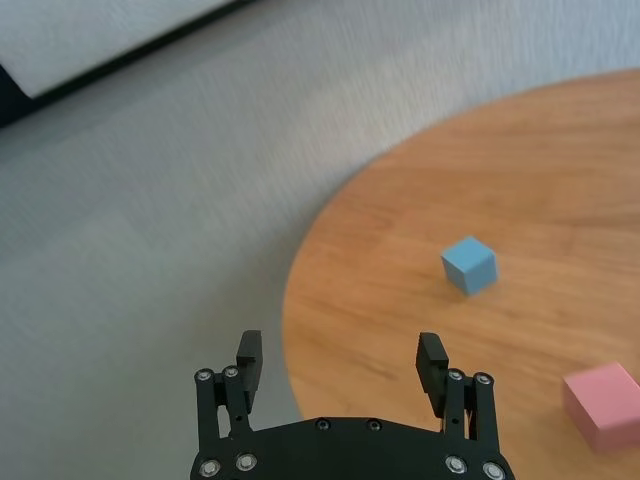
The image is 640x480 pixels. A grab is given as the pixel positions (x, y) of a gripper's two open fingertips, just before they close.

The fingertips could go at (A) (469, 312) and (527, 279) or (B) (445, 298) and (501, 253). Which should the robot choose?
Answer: B

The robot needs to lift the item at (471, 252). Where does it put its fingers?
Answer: [[436, 290], [508, 260]]

